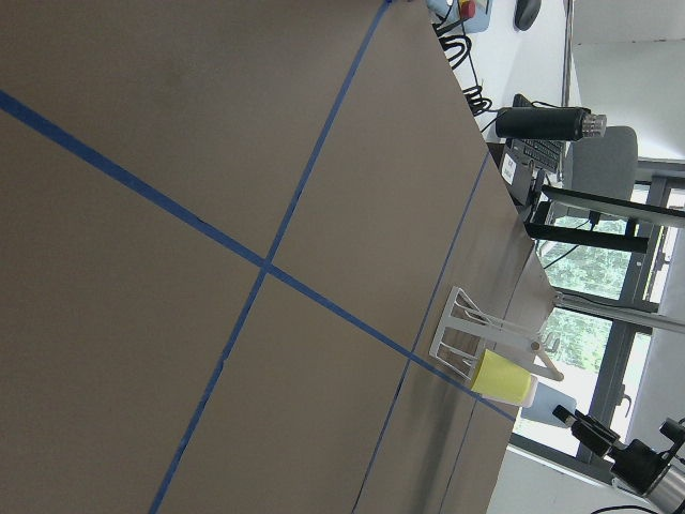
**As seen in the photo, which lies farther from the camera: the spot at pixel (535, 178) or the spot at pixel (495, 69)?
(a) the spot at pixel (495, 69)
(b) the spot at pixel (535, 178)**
b

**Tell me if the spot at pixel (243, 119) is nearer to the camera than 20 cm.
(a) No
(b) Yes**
a

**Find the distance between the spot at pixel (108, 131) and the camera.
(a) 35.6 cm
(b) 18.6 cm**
a

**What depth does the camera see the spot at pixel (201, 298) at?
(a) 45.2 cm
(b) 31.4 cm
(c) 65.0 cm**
a

